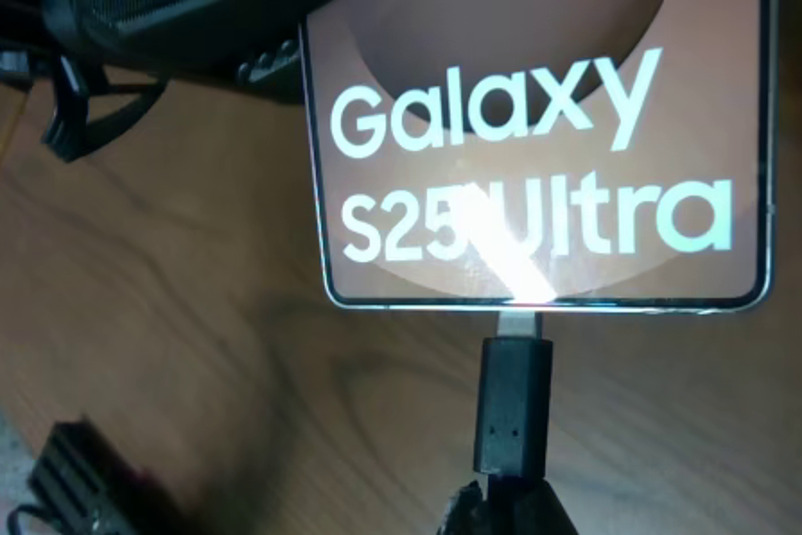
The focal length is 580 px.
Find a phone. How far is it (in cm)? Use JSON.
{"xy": [540, 128], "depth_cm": 8.8}
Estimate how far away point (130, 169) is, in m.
0.542
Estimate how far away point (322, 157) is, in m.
0.105
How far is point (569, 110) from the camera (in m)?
0.086
